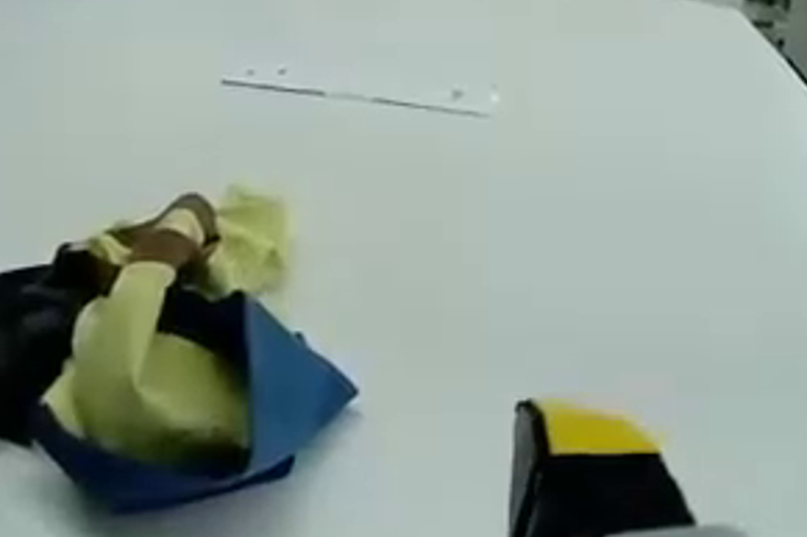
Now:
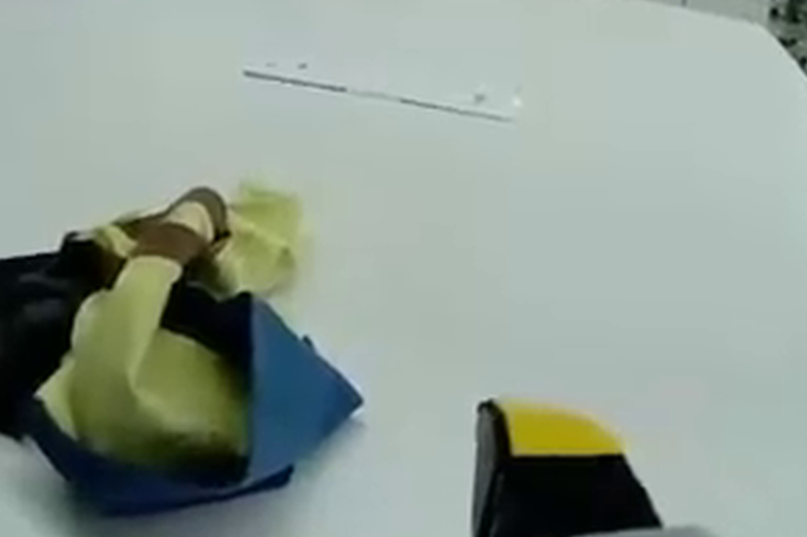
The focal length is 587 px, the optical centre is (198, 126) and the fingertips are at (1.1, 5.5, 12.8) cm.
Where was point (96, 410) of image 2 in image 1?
[101, 411]
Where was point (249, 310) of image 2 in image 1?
[243, 309]
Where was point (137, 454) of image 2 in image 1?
[143, 452]
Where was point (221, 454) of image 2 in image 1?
[224, 448]
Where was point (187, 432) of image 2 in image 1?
[191, 428]
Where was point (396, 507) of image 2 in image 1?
[396, 493]
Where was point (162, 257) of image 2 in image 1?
[157, 262]
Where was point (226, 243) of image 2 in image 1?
[217, 247]
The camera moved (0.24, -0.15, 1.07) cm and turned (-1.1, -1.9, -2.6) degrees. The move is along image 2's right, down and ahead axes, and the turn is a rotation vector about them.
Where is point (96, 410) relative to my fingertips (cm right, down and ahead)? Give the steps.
In image 1: (101, 411)
Lens distortion: significant, but it mostly cancels in the depth
Corrected for the turn = (101, 411) rotated by (1.1, 1.9, 2.6) degrees = (109, 392)
Disparity in y = 392 - 410 = -18 px
Pixels from centre = 392 - 126 = 266 px
Depth = (focal length · move down - pixels from centre · move ahead) / disparity = (587 · (-0.15) - 266 · 1.07) / (-18) = (-88.05 - 284.62) / (-18) = -372.67 / (-18) = 20.7 cm
Right of the camera ≈ -4.0 cm
Down from the camera ≈ 11.1 cm
From the fingertips = (right, down, depth) - fingertips = (-4.0, 11.1, 20.7) - (1.1, 5.5, 12.8) = (-5.1, 5.6, 7.9) cm
Is that point where the fingertips would close? no
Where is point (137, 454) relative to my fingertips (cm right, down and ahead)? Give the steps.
In image 1: (143, 452)
Lens distortion: significant, but it mostly cancels in the depth
Corrected for the turn = (143, 452) rotated by (1.1, 1.9, 2.6) degrees = (149, 434)
Disparity in y = 434 - 454 = -20 px
Pixels from centre = 434 - 126 = 308 px
Depth = (focal length · move down - pixels from centre · move ahead) / disparity = (587 · (-0.15) - 308 · 1.07) / (-20) = (-88.05 - 329.56) / (-20) = -417.61 / (-20) = 20.9 cm
Right of the camera ≈ -2.5 cm
Down from the camera ≈ 13.2 cm
From the fingertips = (right, down, depth) - fingertips = (-2.5, 13.2, 20.9) - (1.1, 5.5, 12.8) = (-3.6, 7.7, 8.1) cm
Is that point where the fingertips would close? no
